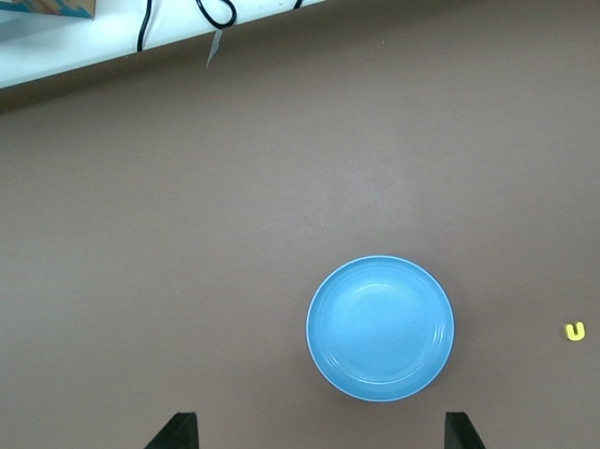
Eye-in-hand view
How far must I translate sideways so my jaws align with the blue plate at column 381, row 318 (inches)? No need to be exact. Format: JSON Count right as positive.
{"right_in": 2}
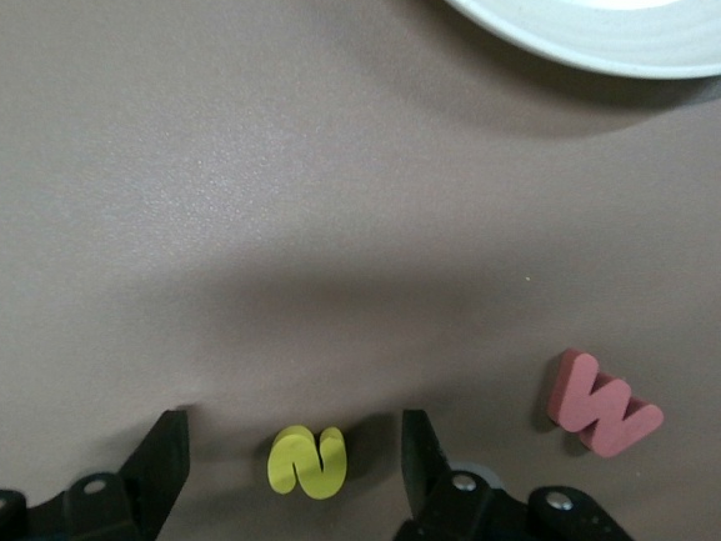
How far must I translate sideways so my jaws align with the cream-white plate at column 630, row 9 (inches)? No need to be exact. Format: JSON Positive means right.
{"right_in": 4}
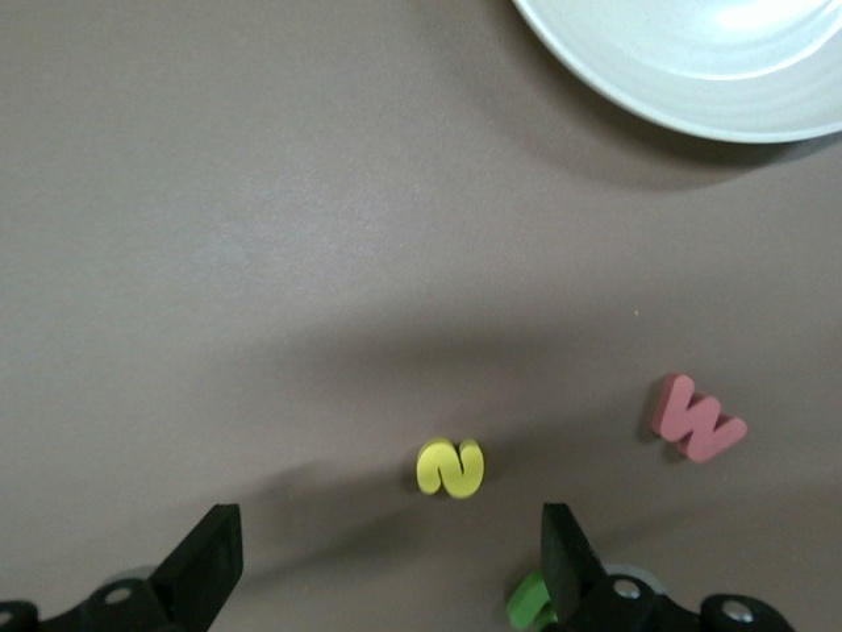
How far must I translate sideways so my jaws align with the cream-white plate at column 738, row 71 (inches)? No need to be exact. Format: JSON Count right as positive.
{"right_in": 5}
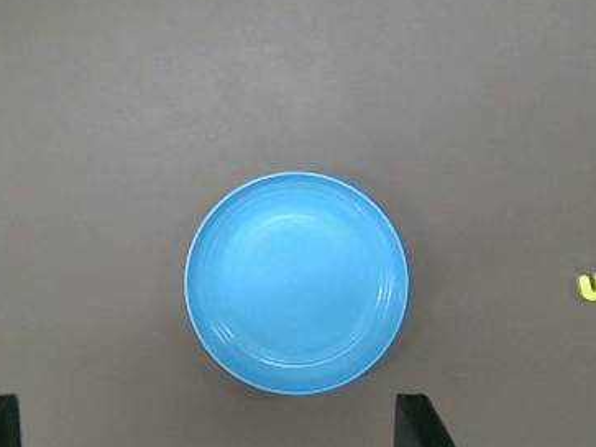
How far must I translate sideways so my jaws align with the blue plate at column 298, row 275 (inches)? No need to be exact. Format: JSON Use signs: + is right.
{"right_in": 2}
